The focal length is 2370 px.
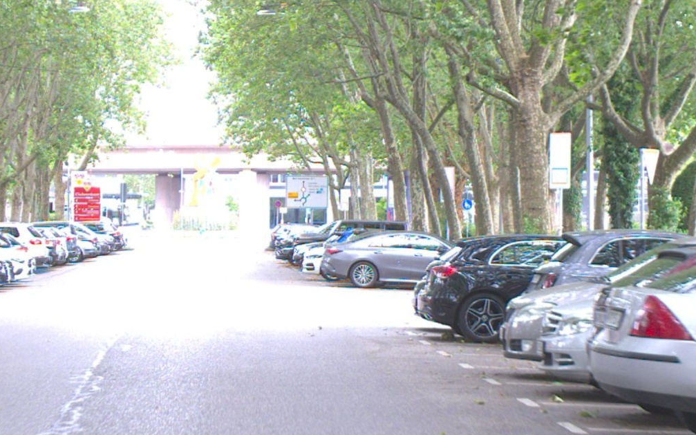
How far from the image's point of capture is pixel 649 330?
1592cm

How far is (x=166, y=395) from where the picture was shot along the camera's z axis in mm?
20740

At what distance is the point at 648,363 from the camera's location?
15737 mm

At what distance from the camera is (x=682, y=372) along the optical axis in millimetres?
15585

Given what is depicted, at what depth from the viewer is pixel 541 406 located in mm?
20051

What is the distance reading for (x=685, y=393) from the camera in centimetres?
1558

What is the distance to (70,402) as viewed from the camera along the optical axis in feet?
65.0
